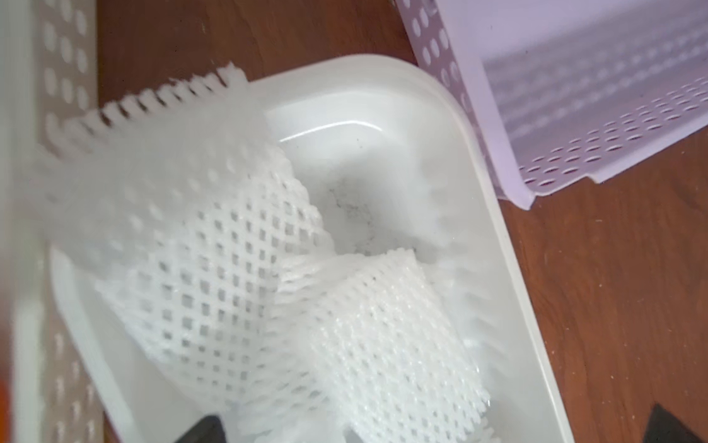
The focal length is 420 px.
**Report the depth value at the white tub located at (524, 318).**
Around 19.3 centimetres.

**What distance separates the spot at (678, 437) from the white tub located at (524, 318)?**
Around 12.1 centimetres.

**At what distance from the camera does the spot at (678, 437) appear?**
Around 7.4 centimetres.

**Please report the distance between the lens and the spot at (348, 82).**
Around 17.0 centimetres.

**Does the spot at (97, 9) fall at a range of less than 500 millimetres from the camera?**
Yes.

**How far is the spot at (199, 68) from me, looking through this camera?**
Around 22.5 centimetres.

